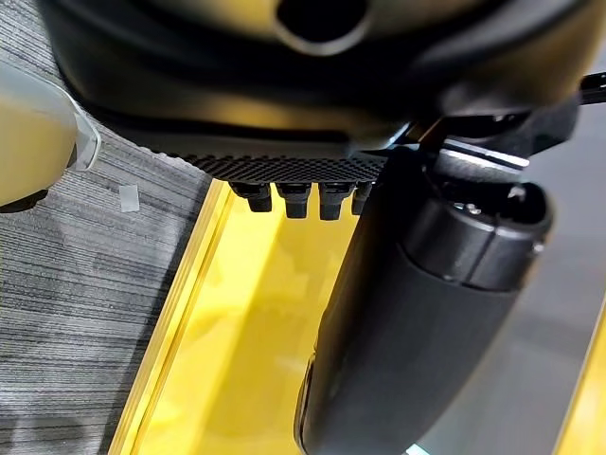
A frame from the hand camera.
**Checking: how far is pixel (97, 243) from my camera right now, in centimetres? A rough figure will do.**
44 cm

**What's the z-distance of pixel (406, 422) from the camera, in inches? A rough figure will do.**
3 in

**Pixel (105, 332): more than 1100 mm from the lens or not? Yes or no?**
no

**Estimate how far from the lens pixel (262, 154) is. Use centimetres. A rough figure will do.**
6 cm

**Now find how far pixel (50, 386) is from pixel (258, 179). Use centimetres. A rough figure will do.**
58 cm

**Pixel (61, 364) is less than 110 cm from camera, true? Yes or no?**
yes

